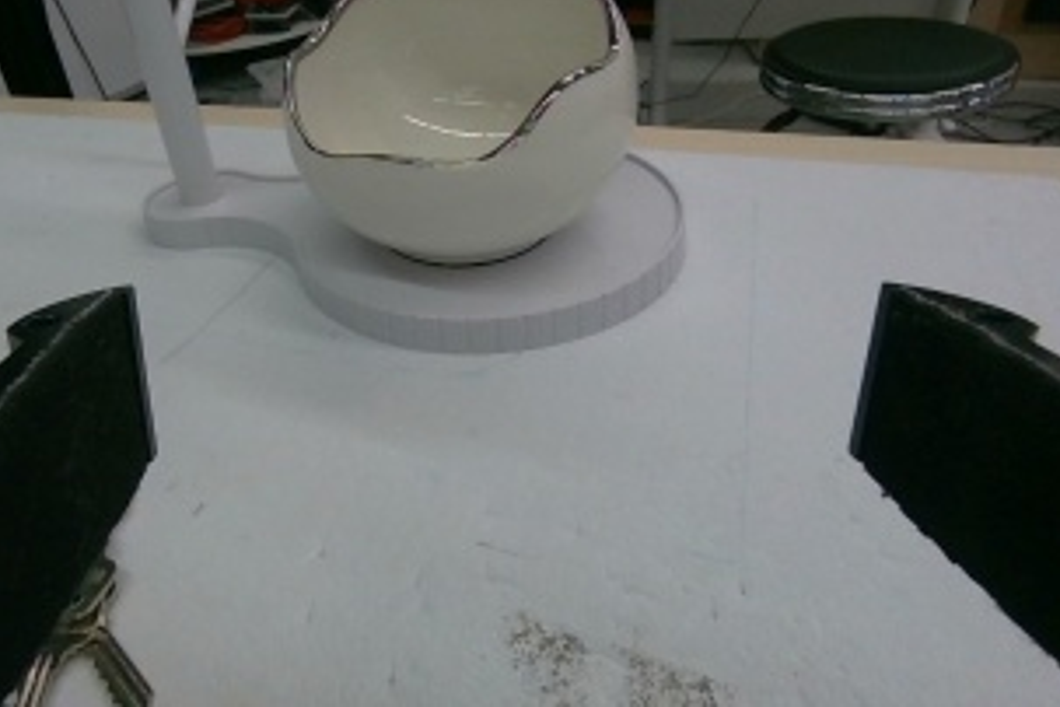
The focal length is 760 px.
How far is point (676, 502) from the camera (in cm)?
21.2
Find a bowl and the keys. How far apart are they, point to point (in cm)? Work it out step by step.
Bowl: pixel (467, 113), depth: about 34.4 cm
Keys: pixel (82, 645), depth: about 18.8 cm
Offset in the image plane: about 19.8 cm
Depth offset = 34.4 - 18.8 = 15.6 cm
Total distance = sqrt(offset in the image plane^2 + depth offset^2) = sqrt(19.8^2 + 15.6^2) = 25.2 cm
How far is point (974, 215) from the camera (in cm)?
32.0
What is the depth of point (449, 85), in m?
0.343
